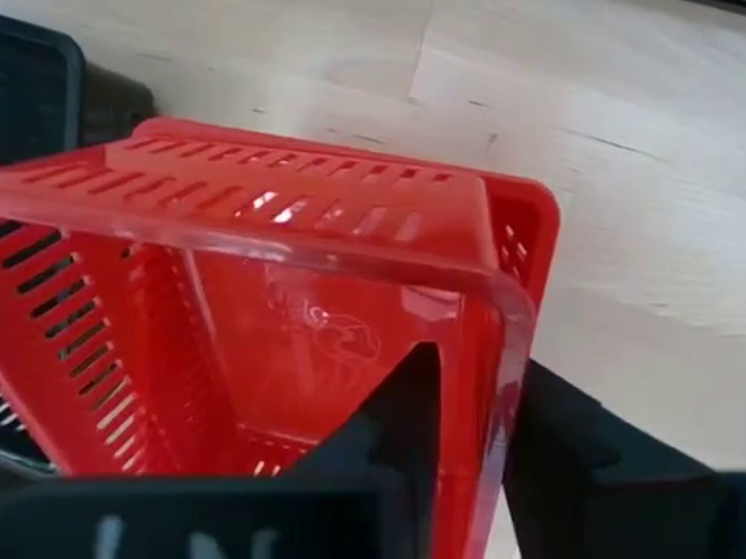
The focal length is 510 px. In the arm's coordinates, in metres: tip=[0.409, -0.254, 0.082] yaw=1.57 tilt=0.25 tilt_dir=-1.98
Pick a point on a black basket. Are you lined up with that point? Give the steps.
Black basket: pixel (20, 103)
Spot straight below the gripper: (497, 272)
Offset right in the image ≈ -0.190 m
Offset up in the image ≈ 0.061 m
Image right, in the arm's axes = (cos(yaw), sin(yaw)) = (cos(1.57), sin(1.57)) = (0.001, 1.000)
Image up, in the arm's axes = (-sin(yaw), cos(yaw)) = (-1.000, 0.001)
Move = offset right * image right + offset up * image up = -0.190 * (0.001, 1.000) + 0.061 * (-1.000, 0.001) = (-0.061, -0.190) m
New position = tip + move = (0.409, -0.254) + (-0.061, -0.190) = (0.348, -0.444) m
Distance to move = sqrt((-0.061)^2 + (-0.190)^2) = 0.200 m
Lined up (within 0.02 m)? 0.200 >= 0.02, so no
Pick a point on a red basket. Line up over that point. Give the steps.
Red basket: pixel (187, 320)
Spot straight below the gripper: (497, 272)
Offset right in the image ≈ -0.093 m
Offset up in the image ≈ -0.009 m
Image right, in the arm's axes = (cos(yaw), sin(yaw)) = (cos(1.57), sin(1.57)) = (0.001, 1.000)
Image up, in the arm's axes = (-sin(yaw), cos(yaw)) = (-1.000, 0.001)
Move = offset right * image right + offset up * image up = -0.093 * (0.001, 1.000) + (-0.009) * (-1.000, 0.001) = (0.009, -0.093) m
New position = tip + move = (0.409, -0.254) + (0.009, -0.093) = (0.418, -0.347) m
Distance to move = sqrt(0.009^2 + (-0.093)^2) = 0.093 m
Lined up before the move (within 0.02 m)? 0.093 >= 0.02, so no
